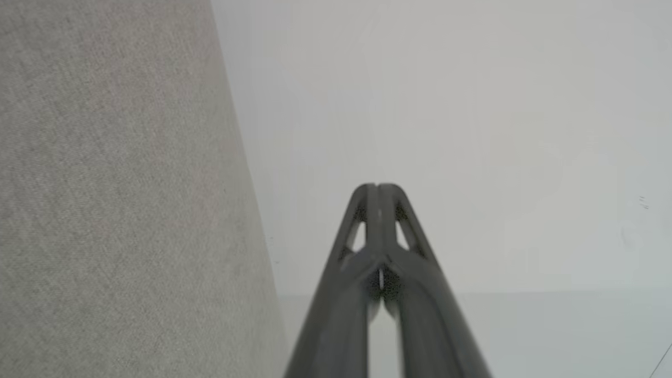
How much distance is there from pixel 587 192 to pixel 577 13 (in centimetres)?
29.3

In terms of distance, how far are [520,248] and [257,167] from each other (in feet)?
1.54

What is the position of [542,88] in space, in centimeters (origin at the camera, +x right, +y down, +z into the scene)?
(28.2, -13.7, 53.5)

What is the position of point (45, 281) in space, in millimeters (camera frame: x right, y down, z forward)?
(-122, 38, 194)

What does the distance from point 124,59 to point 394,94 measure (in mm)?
399

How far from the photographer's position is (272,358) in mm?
556

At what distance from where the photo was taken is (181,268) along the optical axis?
303 mm

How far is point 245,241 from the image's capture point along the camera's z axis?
1.470 ft

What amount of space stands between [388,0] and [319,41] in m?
0.11

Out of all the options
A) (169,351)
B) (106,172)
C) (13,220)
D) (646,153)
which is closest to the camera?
(13,220)

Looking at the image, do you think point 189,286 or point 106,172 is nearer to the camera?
point 106,172

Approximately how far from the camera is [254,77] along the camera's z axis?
0.60 meters

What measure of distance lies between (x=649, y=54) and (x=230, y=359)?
1.907 feet

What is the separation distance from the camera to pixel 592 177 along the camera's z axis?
60.4 centimetres

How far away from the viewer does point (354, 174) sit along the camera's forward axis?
0.68 metres

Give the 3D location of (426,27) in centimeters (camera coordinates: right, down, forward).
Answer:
(11.6, -20.9, 51.0)

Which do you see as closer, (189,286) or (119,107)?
(119,107)

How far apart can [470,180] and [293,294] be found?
45.8 centimetres

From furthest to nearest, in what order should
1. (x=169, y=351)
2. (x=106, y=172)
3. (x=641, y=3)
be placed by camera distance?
(x=641, y=3), (x=169, y=351), (x=106, y=172)

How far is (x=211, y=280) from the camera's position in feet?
1.16

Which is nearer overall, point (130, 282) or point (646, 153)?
point (130, 282)

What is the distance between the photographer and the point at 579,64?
500 mm

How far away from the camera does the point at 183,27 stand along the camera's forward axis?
307mm
